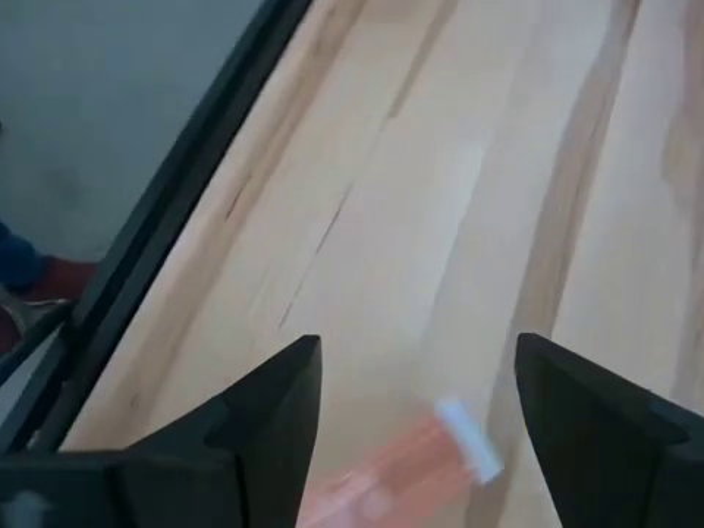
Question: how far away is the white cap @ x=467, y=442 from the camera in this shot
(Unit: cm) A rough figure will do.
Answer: 16

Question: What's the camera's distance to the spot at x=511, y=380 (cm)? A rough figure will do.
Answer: 16

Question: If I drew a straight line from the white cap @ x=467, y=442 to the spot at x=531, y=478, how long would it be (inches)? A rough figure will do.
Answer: 1

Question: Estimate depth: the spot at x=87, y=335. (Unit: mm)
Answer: 171

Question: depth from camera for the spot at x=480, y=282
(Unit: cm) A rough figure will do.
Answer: 17

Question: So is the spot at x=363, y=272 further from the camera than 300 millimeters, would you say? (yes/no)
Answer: No

